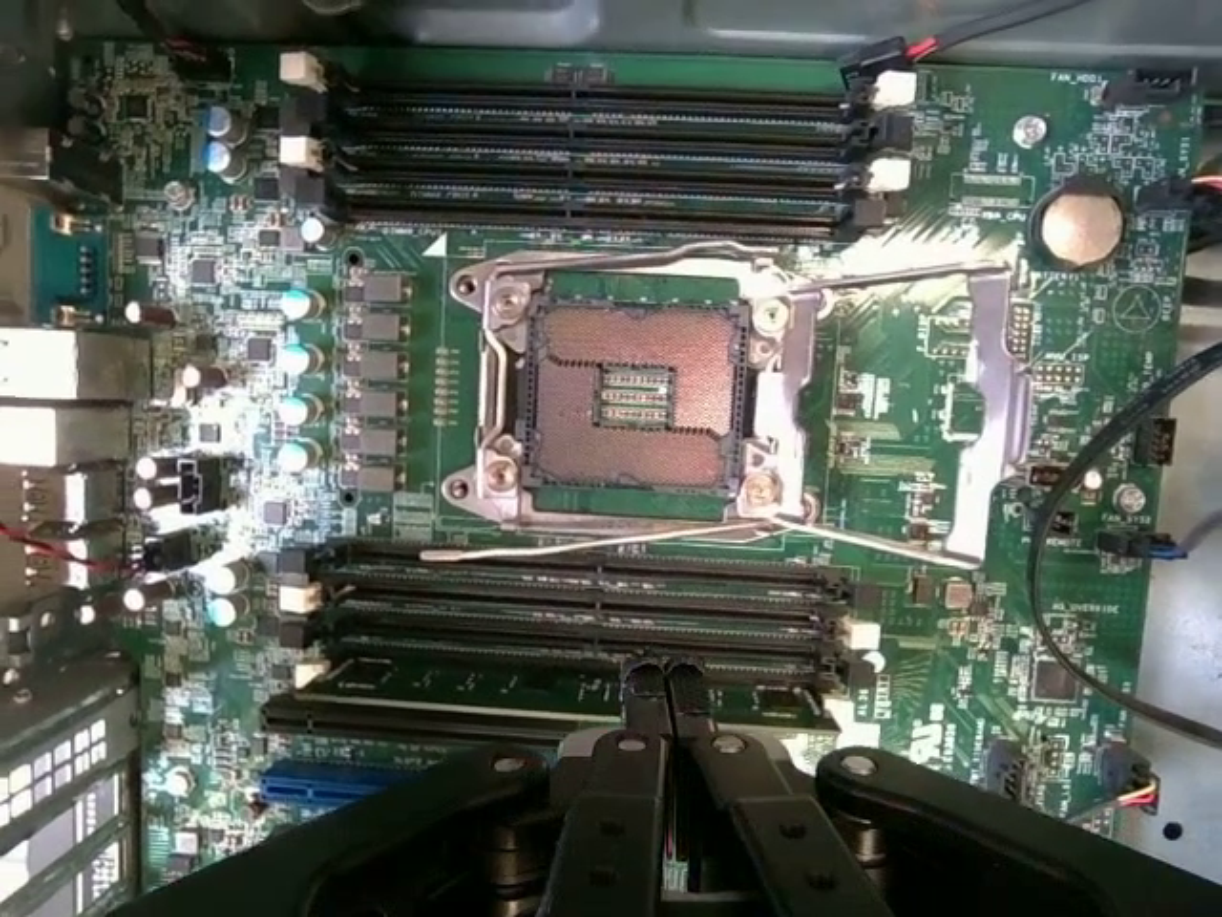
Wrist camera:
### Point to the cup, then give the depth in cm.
not found

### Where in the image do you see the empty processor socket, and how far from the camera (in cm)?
(x=632, y=394), 20.3 centimeters

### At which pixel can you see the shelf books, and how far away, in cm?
no shelf books visible

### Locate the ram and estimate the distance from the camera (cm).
(x=480, y=671), 20.3 centimeters

